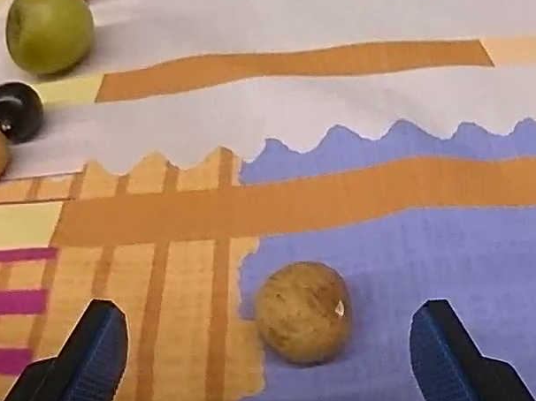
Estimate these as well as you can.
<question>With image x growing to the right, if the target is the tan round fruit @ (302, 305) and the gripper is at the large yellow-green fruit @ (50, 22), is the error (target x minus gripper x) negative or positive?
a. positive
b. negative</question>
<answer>a</answer>
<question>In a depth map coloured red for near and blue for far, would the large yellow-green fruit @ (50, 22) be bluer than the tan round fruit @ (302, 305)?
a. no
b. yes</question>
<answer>b</answer>
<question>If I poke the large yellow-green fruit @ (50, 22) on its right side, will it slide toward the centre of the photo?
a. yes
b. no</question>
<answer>b</answer>
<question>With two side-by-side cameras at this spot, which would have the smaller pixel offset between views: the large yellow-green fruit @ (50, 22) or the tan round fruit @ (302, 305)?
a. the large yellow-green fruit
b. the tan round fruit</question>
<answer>a</answer>
